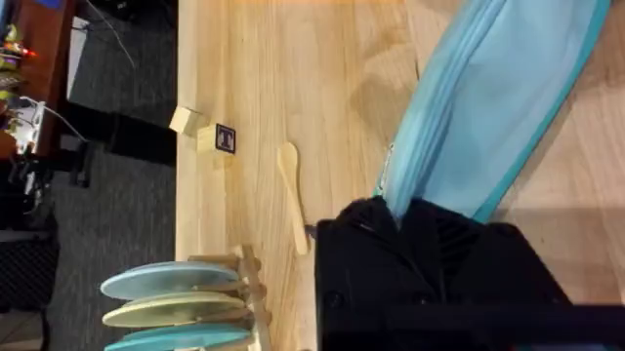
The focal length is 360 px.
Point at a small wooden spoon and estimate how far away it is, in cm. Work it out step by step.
Location: (287, 151)
Edges: (286, 143), (299, 254)
Size in the image = sqrt((299 - 286)^2 + (254 - 143)^2) = 112 px
Physical size: about 10.9 cm
Depth = focal length * physical size / size in the image = 360 * 10.9 / 112 = 35.0 cm
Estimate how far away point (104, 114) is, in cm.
121.4
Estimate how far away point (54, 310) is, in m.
2.39
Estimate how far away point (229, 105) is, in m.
0.42
